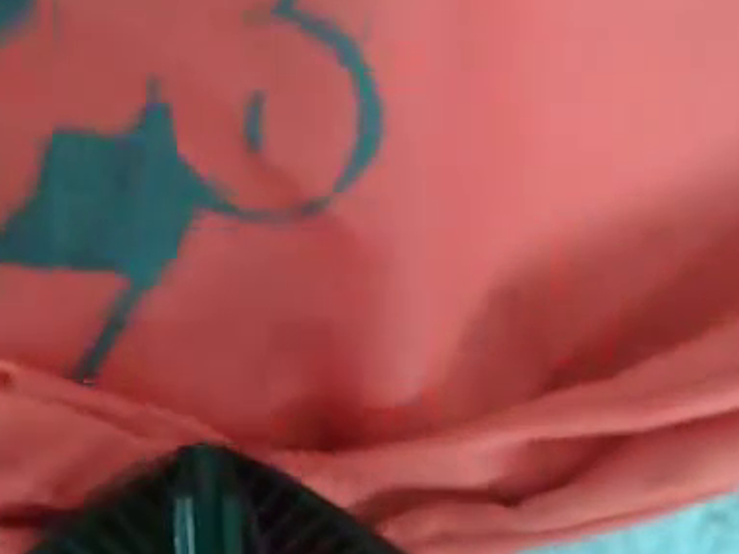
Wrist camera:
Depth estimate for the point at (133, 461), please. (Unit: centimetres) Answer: About 12.5 cm from the camera.
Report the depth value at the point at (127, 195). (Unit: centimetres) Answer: I'd say 11.6 cm.
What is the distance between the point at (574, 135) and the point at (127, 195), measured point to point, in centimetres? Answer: The distance is about 6.1 cm.
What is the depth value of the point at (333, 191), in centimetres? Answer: It's about 12.2 cm away.
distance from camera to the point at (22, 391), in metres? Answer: I'd estimate 0.118 m.
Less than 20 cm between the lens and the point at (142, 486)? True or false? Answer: true
